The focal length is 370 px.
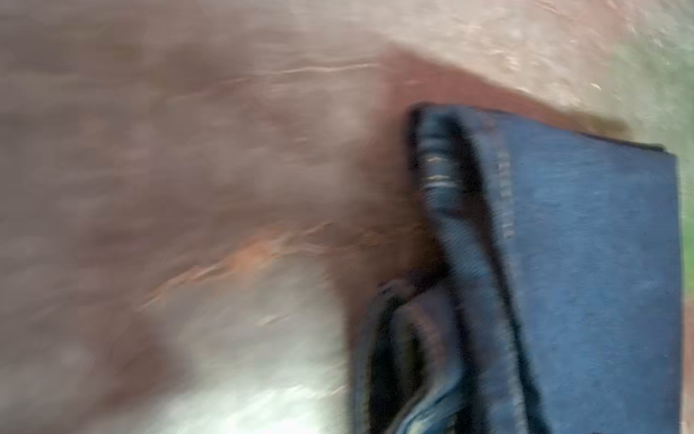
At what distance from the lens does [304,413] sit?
0.135 metres

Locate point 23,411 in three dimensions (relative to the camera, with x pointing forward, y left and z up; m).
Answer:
(0.105, 0.080, -0.047)

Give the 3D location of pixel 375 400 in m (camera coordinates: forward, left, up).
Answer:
(0.128, -0.010, -0.061)

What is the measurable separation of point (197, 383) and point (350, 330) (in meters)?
0.053

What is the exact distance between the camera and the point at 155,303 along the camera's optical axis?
118 mm

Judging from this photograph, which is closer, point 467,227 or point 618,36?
point 467,227

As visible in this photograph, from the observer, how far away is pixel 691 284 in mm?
290

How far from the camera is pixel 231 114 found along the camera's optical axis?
0.130 metres

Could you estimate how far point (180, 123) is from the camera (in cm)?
12.4

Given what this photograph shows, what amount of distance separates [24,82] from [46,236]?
36 mm

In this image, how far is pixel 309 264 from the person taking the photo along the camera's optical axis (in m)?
0.138

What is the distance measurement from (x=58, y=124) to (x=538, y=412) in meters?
0.161

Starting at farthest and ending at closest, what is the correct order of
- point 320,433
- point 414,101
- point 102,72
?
point 414,101
point 320,433
point 102,72

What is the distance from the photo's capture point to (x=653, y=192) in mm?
179

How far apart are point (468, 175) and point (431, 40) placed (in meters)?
0.073

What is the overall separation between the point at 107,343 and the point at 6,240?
0.033m

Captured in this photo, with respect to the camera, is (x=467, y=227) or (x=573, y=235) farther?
(x=573, y=235)

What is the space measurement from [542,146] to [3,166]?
0.166 metres

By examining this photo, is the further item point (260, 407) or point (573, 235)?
point (573, 235)

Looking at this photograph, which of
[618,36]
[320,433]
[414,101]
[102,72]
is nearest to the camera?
[102,72]

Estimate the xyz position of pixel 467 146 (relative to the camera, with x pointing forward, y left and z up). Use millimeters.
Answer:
(124, -42, 22)

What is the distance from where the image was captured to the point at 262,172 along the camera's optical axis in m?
0.133

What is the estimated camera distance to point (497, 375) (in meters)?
0.107
